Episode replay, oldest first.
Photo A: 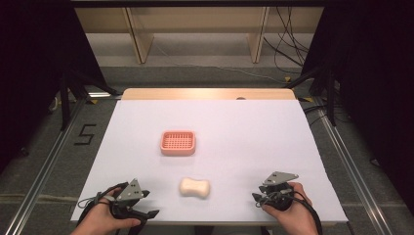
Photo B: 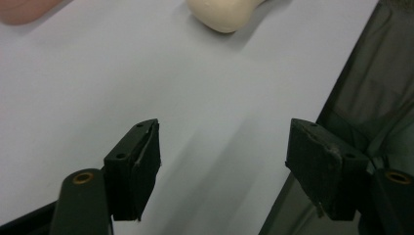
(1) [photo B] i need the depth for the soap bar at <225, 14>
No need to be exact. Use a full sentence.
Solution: The soap bar at <225, 14> lies at roughly 141 mm from the camera.
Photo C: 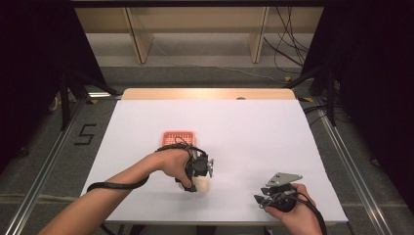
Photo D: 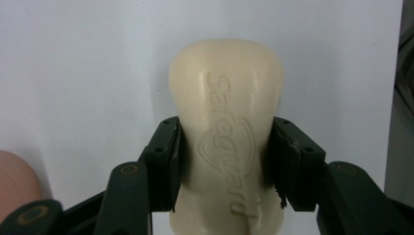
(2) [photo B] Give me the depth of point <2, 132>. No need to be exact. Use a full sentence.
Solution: Point <2, 132> has a depth from the camera of 131 mm.
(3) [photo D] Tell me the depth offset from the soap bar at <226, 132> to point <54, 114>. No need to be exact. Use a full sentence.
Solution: The front-to-back separation from the soap bar at <226, 132> back to point <54, 114> is 44 mm.
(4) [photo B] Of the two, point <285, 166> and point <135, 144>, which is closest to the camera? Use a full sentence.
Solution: Of point <285, 166> and point <135, 144>, nearest the camera position is point <135, 144>.
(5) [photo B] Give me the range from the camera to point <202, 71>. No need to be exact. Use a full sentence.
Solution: Looking through the camera, point <202, 71> is about 150 mm away.
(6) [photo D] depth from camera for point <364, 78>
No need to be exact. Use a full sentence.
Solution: Point <364, 78> lies at roughly 124 mm from the camera.
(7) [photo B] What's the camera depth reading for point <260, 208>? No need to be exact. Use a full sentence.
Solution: The distance between the lens and point <260, 208> is 119 mm.
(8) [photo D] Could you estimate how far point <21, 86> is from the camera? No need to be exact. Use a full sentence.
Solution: By my estimate, point <21, 86> is 121 mm from the camera.
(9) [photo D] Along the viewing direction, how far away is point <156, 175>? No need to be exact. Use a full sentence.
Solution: The range from the camera to point <156, 175> is 72 mm.
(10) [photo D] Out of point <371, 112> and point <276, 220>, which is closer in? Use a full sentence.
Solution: Of point <371, 112> and point <276, 220>, the camera is closer to point <276, 220>.
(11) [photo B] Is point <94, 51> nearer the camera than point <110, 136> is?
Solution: No.
